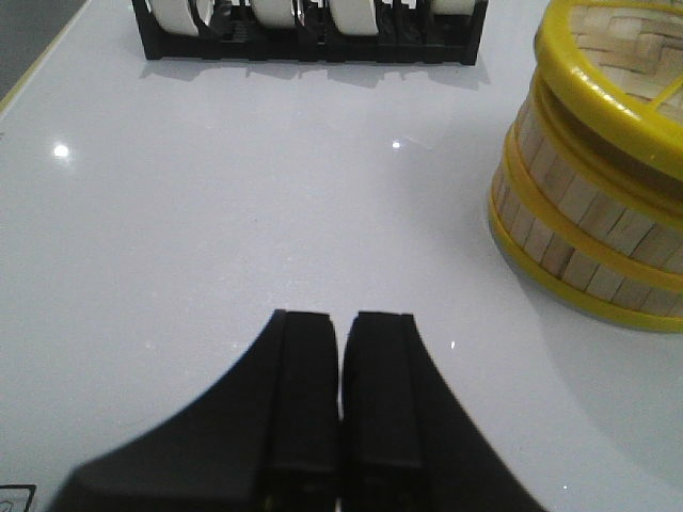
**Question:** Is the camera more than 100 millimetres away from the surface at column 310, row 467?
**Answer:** nope

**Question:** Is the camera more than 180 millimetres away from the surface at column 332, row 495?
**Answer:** nope

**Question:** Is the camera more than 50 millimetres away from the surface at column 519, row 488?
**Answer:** yep

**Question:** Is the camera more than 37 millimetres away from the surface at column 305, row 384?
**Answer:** yep

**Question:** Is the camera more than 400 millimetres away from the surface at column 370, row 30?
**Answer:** yep

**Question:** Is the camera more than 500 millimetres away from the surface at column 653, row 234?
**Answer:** nope

